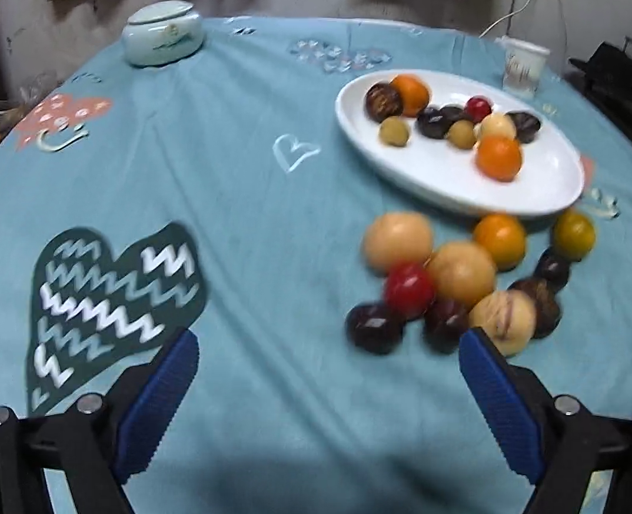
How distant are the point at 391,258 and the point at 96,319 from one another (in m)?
0.186

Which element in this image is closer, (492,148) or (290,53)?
(492,148)

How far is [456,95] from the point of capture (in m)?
0.388

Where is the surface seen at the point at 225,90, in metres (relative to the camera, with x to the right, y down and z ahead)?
(-0.110, -0.198, 0.393)

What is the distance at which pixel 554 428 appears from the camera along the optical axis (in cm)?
6.4

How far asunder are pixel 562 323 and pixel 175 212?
29.3cm

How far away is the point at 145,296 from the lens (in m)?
0.210

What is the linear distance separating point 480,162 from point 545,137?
0.130m

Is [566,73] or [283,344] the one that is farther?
[566,73]

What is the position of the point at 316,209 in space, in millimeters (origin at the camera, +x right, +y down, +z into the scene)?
(1, -35, 268)

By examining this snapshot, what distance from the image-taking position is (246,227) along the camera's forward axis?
0.252 m

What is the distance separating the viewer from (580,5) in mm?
836

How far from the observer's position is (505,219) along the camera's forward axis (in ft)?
0.741

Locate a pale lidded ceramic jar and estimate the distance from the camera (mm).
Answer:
(163, 33), 424 mm

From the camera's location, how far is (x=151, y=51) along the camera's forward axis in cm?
43.7

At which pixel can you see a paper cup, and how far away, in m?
[524,66], 0.411 m

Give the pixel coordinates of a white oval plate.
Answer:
[451,185]

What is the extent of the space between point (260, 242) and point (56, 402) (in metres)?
0.172

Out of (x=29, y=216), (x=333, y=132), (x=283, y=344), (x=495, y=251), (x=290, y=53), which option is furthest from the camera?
(x=290, y=53)

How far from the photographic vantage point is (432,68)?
0.486 meters
